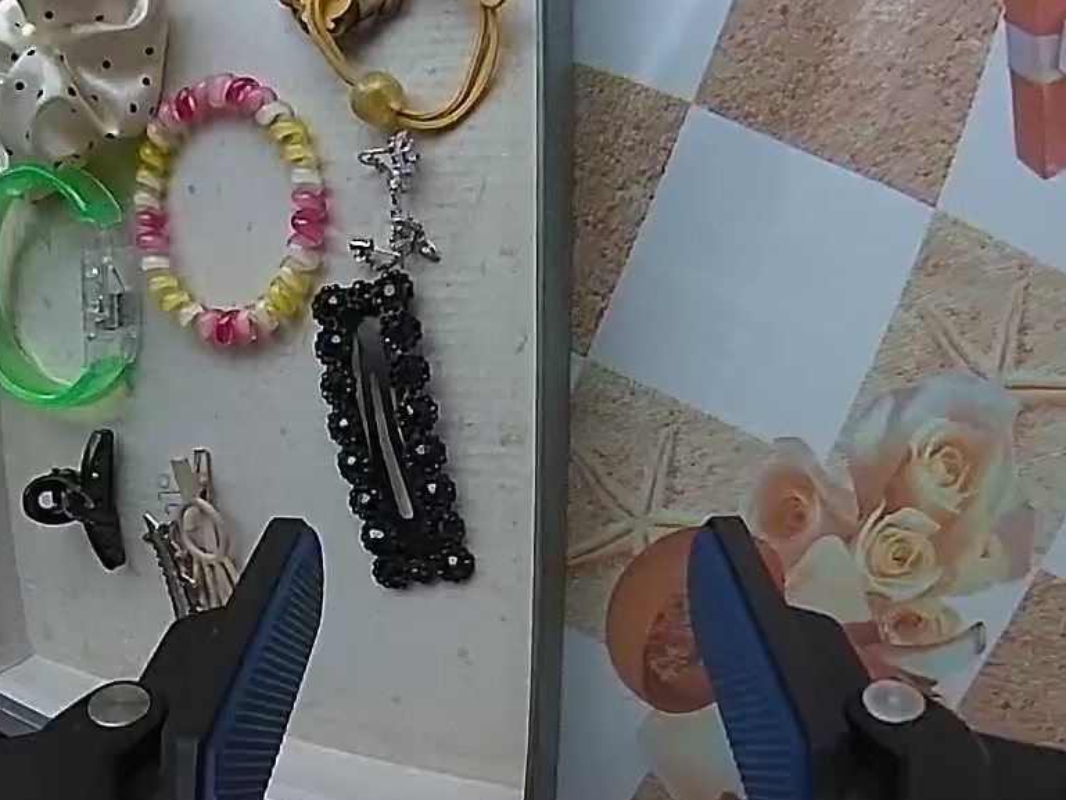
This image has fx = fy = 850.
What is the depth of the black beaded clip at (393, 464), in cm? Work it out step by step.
True span ≈ 8.0 cm
Edges: (354, 284), (420, 583)
Span in the image = √((420 − 354)² + (583 − 284)²) = 306 px
Depth = focal length × true span ÷ span in the image = 850 × 8.0 ÷ 306 = 22.2 cm
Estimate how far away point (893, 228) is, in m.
0.182
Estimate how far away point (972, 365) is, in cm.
17.7
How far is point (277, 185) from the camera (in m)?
0.224
